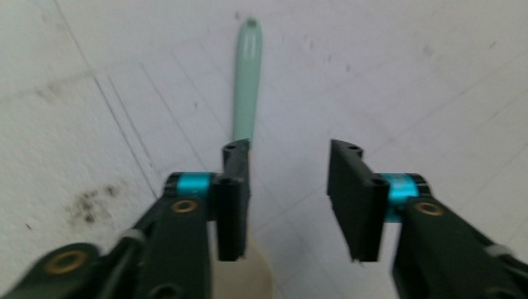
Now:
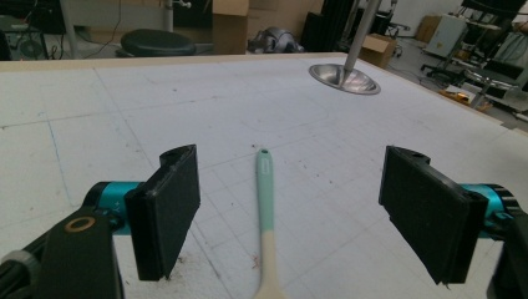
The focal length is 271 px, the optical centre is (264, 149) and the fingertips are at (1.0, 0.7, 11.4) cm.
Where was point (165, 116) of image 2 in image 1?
out of view
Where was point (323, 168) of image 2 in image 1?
[338, 48]
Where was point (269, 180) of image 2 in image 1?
[254, 67]
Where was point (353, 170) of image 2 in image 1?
[383, 49]
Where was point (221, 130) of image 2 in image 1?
out of view
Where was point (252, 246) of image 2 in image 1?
[218, 166]
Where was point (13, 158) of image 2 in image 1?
out of view
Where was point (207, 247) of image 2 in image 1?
[152, 171]
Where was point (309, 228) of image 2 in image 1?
[307, 138]
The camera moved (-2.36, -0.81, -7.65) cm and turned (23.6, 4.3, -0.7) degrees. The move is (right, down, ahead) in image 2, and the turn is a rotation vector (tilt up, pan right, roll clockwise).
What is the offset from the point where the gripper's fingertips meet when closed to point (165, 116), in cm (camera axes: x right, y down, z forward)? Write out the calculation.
Match in image 1: out of view, so can't triangulate
Estimated depth ~ 31.2 cm
Right of the camera = (x - centre x) * depth / focal length = (165 - 264) * 31.2 / 271 = -11.4 cm
Down from the camera = (y - centre y) * depth / focal length = (116 - 149) * 31.2 / 271 = -3.8 cm
Offset = (right, down, depth) - fingertips = (-11.4, -3.8, 31.2) - (1.0, 0.7, 11.4) = (-12.4, -4.5, 19.8) cm
Between the fingers? no
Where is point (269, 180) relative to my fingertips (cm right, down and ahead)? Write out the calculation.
Match in image 1: (254, 67)
Lens distortion: small
Without the rotation = (254, 67) rotated by (-23.6, -4.3, 0.7) degrees = (234, 181)
Disparity in x = 234 - 269 = -35 px
Pixels from centre = 234 - 264 = -30 px
Depth = (focal length * move right - pixels from centre * move ahead) / disparity = (271 * (-2.36) - (-30) * (-7.65)) / (-35) = (-639.56 - 229.5) / (-35) = -869.06 / (-35) = 24.8 cm
Right of the camera = (x - centre x) * depth / focal length = (269 - 264) * 24.8 / 271 = 0.5 cm
Down from the camera = (y - centre y) * depth / focal length = (180 - 149) * 24.8 / 271 = 2.8 cm
Offset = (right, down, depth) - fingertips = (0.5, 2.8, 24.8) - (1.0, 0.7, 11.4) = (-0.5, 2.1, 13.4) cm
Between the fingers? no
